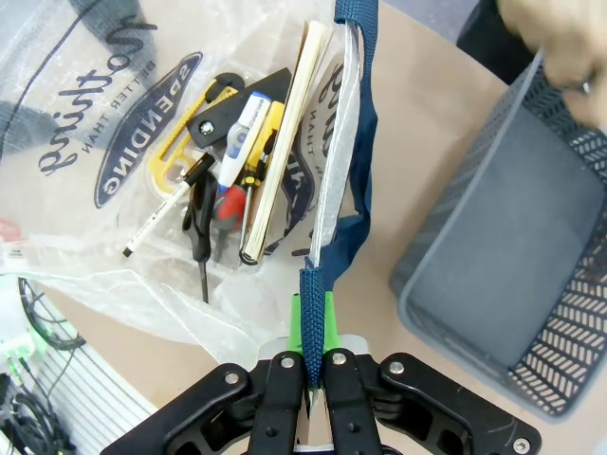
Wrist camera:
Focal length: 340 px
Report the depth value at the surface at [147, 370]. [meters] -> 0.388 m
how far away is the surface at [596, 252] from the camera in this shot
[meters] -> 0.301 m
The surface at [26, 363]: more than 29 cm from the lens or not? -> yep
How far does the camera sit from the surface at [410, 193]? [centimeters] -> 36.1 cm
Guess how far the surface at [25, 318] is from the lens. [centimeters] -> 55.7 cm
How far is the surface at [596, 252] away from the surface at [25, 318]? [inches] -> 39.4 in
